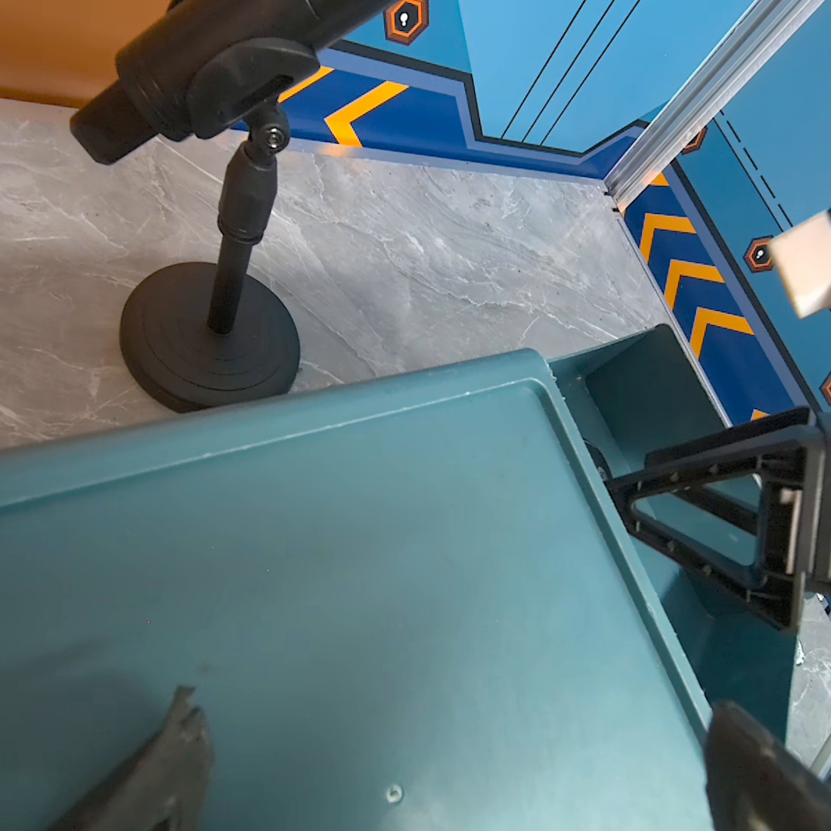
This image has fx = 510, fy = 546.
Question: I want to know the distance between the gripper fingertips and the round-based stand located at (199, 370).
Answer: 311 mm

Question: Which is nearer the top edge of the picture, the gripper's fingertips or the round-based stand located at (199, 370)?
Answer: the round-based stand located at (199, 370)

